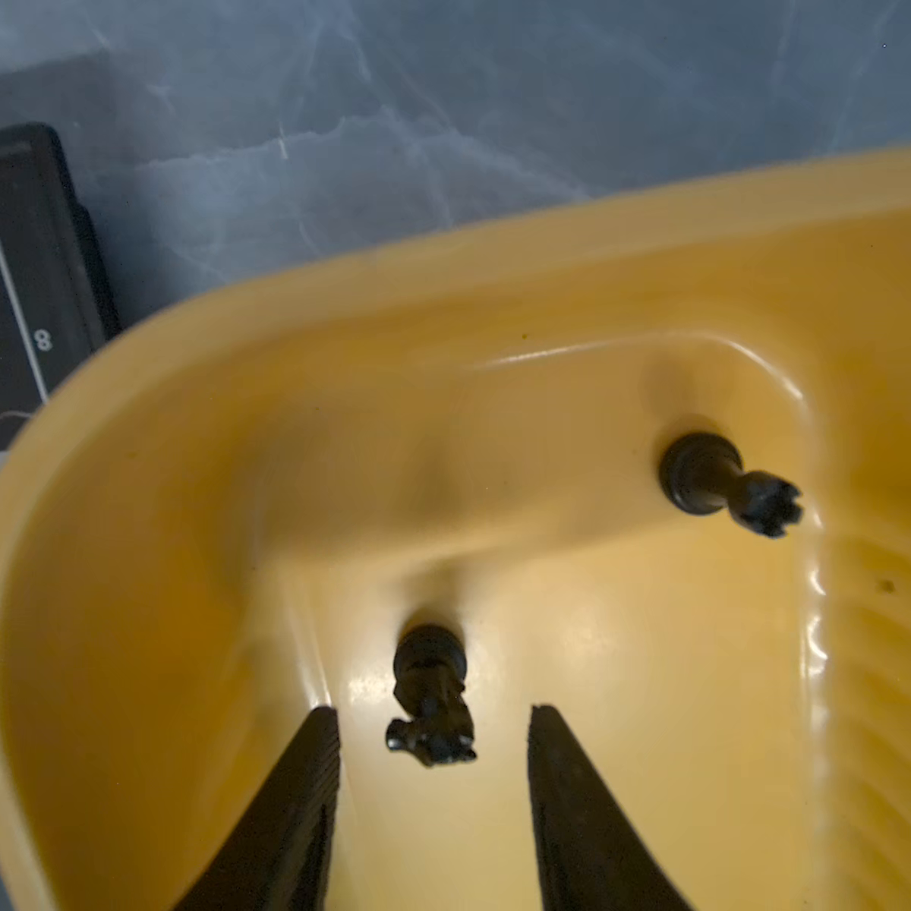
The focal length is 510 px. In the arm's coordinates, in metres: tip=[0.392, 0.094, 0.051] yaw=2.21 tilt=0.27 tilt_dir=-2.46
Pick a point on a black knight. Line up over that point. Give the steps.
Black knight: at (431, 703)
Where the gripper would land: (427, 672)
Offset right in the image: about 0.001 m
Offset up in the image: about -0.004 m
Image right, in the arm's axes = (cos(yaw), sin(yaw)) = (cos(2.21), sin(2.21)) = (-0.597, 0.803)
Image up, in the arm's axes = (-sin(yaw), cos(yaw)) = (-0.803, -0.597)
Move = offset right * image right + offset up * image up = 0.001 * (-0.597, 0.803) + (-0.004) * (-0.803, -0.597) = (0.003, 0.003) m
Goal = tip + move = (0.392, 0.094) + (0.003, 0.003) = (0.395, 0.097) m
Length of the move = sqrt(0.003^2 + 0.003^2) = 0.004 m
Lined up already (within 0.02 m)? 0.004 < 0.02, so yes
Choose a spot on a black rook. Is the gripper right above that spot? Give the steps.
Black rook: at (727, 484)
Where the gripper would land: (427, 672)
Offset right in the image: about 0.061 m
Offset up in the image: about 0.040 m
Image right, in the arm's axes = (cos(yaw), sin(yaw)) = (cos(2.21), sin(2.21)) = (-0.597, 0.803)
Image up, in the arm's axes = (-sin(yaw), cos(yaw)) = (-0.803, -0.597)
Move = offset right * image right + offset up * image up = 0.061 * (-0.597, 0.803) + 0.040 * (-0.803, -0.597) = (-0.069, 0.025) m
Goal = tip + move = (0.392, 0.094) + (-0.069, 0.025) = (0.323, 0.119) m
Length of the move = sqrt((-0.069)^2 + 0.025^2) = 0.073 m
Lined up (within 0.02 m)? 0.073 >= 0.02, so no
